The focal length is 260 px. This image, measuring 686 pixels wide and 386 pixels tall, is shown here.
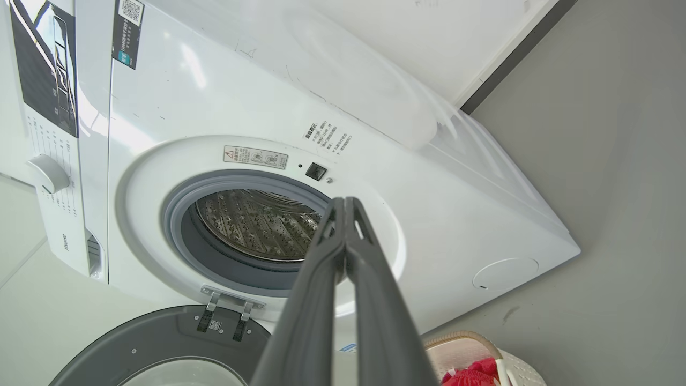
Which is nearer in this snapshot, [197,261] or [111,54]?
[111,54]

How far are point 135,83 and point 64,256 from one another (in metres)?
0.485

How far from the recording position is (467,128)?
65.9 centimetres

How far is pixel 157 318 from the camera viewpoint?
50.5 cm

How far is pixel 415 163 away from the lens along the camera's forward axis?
1.062ft

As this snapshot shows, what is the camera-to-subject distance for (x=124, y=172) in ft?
1.153

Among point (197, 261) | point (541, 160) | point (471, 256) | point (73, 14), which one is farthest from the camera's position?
point (541, 160)

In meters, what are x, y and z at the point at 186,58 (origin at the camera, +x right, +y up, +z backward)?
(-0.149, 0.127, -0.253)

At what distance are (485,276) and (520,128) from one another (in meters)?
0.435

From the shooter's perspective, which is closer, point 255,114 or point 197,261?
point 255,114

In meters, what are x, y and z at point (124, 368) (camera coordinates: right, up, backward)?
(-0.385, -0.321, -0.449)

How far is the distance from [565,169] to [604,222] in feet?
0.462

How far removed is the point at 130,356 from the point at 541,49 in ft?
3.979

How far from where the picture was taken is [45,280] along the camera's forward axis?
77.4 centimetres

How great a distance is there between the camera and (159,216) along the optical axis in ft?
1.409

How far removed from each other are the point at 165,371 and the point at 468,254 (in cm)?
58.9

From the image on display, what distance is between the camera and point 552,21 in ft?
2.318

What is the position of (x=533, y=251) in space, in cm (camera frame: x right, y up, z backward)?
(32.0, -10.4, -43.0)

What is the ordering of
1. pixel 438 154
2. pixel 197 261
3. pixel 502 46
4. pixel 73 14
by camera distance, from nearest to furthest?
pixel 73 14
pixel 438 154
pixel 197 261
pixel 502 46

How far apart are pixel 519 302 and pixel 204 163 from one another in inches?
24.26

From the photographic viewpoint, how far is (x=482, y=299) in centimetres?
53.4

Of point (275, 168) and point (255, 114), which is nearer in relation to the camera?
point (255, 114)

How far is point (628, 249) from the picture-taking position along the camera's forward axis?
1.297 feet
